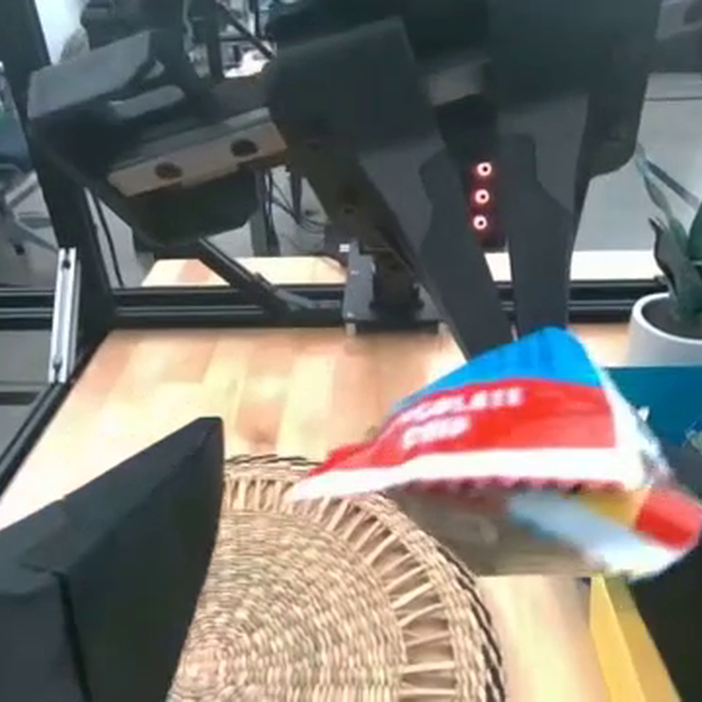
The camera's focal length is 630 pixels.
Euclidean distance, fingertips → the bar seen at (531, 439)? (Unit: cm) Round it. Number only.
4

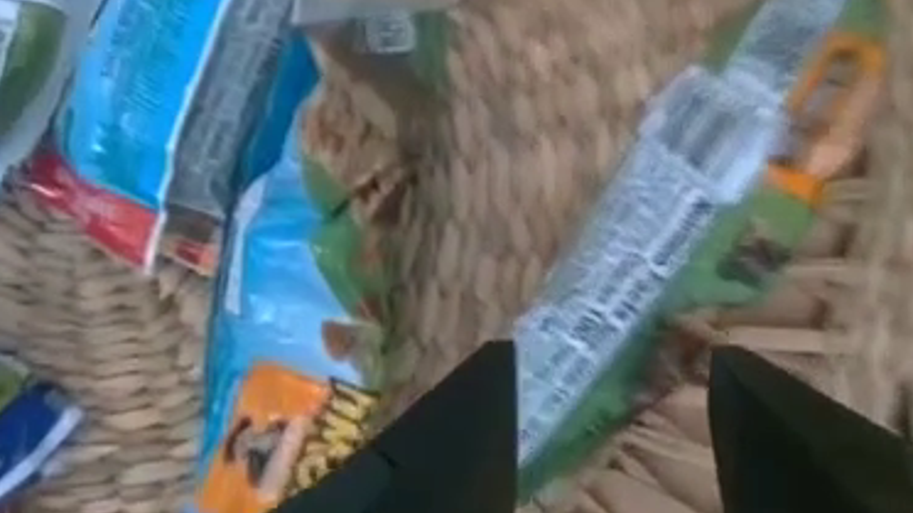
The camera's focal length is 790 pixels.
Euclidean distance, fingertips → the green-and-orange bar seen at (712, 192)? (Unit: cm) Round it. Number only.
6

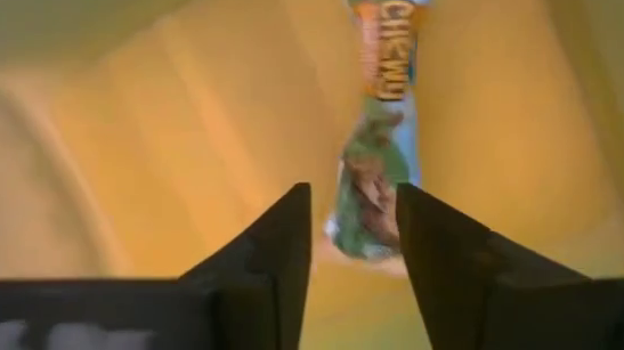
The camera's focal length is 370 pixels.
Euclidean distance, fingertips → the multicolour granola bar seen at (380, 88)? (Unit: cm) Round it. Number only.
5

